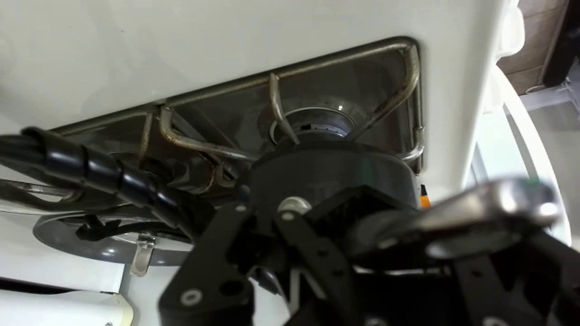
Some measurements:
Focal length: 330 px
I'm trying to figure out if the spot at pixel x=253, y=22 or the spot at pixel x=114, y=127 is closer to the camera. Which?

The spot at pixel x=253, y=22

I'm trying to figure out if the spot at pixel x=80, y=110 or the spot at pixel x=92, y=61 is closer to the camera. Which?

The spot at pixel x=92, y=61

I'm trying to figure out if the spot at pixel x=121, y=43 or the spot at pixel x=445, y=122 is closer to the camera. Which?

The spot at pixel x=121, y=43

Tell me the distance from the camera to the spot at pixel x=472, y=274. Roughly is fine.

4 inches

